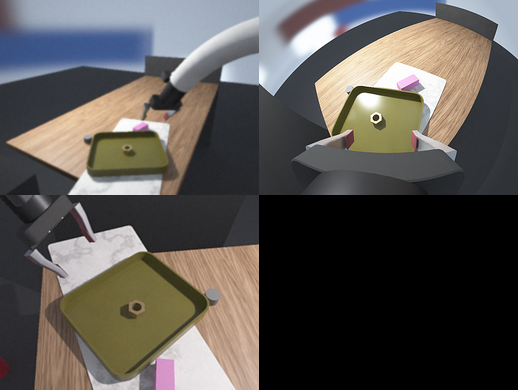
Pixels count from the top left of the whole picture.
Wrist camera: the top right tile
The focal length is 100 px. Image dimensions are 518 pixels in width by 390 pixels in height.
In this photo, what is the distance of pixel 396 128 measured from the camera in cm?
32.5

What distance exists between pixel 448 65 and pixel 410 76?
9.58 inches

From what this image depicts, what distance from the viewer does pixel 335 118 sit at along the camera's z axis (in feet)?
1.302

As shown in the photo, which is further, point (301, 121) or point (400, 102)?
point (301, 121)

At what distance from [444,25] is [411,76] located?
35.82 inches

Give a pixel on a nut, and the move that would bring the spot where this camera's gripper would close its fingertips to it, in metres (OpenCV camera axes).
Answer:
(374, 116), offset (-0.040, 0.013, 0.218)

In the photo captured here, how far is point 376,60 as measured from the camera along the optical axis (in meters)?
0.554

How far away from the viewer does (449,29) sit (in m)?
0.692

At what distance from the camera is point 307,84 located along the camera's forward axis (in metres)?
1.866

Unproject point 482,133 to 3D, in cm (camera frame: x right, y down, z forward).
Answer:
(108.7, 41.8, 74.9)

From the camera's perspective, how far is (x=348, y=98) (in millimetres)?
399

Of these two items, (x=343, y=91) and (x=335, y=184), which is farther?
(x=343, y=91)

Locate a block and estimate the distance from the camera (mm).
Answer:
(408,83), 378 mm

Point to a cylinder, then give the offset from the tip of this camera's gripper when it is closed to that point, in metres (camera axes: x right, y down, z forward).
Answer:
(348, 89), offset (-0.170, -0.093, 0.300)

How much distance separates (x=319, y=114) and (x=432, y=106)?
1594 mm

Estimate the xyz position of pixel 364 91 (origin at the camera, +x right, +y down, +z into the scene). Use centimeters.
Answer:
(-10.4, -2.8, 43.7)

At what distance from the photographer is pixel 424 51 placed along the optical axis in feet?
1.736

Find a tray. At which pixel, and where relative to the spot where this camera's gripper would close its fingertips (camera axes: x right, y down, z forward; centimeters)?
(394, 114), offset (2.9, 0.6, 21.8)

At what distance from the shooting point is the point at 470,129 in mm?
827

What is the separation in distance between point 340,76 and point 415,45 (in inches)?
20.17
